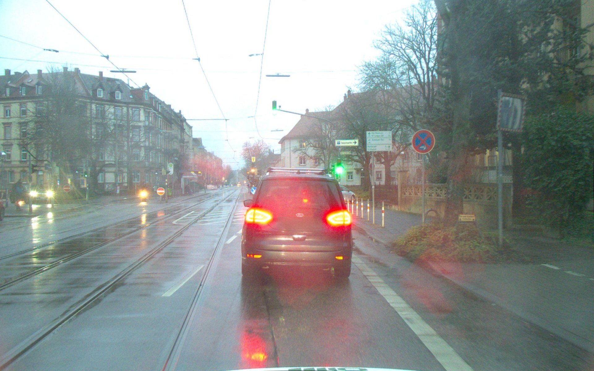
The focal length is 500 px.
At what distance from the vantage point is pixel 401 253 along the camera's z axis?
12.2m

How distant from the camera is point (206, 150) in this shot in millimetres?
43134

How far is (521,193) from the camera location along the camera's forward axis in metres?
16.8

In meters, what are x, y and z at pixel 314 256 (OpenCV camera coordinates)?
(0.19, 1.06, 7.46)

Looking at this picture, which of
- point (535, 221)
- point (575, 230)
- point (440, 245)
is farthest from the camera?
point (535, 221)

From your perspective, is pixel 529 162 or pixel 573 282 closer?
pixel 573 282

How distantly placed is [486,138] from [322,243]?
9.86 metres

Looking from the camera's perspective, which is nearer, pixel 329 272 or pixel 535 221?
pixel 329 272

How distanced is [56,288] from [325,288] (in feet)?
13.3

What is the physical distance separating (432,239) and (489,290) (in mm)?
3200

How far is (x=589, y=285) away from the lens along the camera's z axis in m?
7.62

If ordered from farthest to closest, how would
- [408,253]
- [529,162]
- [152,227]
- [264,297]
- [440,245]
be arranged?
[152,227], [529,162], [408,253], [440,245], [264,297]

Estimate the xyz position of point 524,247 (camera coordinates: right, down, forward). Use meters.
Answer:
(5.27, 1.46, 11.84)

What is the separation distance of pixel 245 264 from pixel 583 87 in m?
14.6

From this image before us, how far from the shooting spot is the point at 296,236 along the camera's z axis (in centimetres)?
749

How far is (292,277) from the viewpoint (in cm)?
751

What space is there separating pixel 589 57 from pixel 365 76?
27.9 meters

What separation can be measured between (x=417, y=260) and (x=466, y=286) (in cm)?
271

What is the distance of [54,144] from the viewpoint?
50755 millimetres

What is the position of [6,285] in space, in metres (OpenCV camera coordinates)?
(-4.70, 1.57, 7.93)

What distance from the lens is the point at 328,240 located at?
7535 millimetres

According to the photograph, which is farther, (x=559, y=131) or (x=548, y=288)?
(x=559, y=131)

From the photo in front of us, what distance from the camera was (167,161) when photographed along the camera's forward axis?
4239 centimetres
